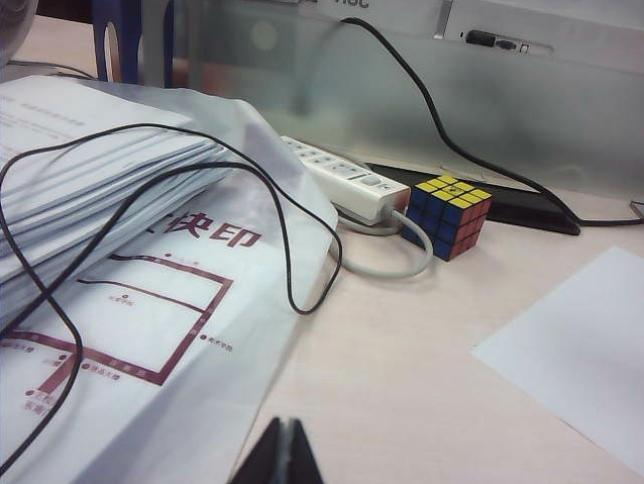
For point <66, 353> versus point <288, 190>, the deeper object is point <288, 190>.
Checking point <334, 79> against point <614, 389>, the one with less depth is point <614, 389>.
The vector from point <334, 79> to point <614, 389> has a length of 477 millimeters.
Straight-line distance, point <330, 233> to point <289, 376>: 136 millimeters.
From the lens, point <330, 233> is about 387 millimeters away.
Looking through the camera, point <478, 385> is about 307 millimeters away.
The range from the camera to point <289, 376> is 292 millimeters.
